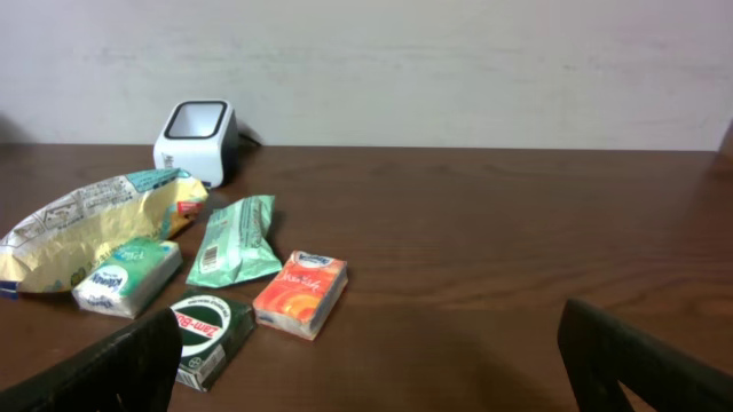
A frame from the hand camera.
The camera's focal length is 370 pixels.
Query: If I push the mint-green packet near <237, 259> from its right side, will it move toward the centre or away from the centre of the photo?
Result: away from the centre
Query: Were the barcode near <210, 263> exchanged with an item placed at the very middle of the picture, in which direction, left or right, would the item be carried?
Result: left
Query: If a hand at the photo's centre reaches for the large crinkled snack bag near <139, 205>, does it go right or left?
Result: left
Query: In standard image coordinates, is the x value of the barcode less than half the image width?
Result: yes
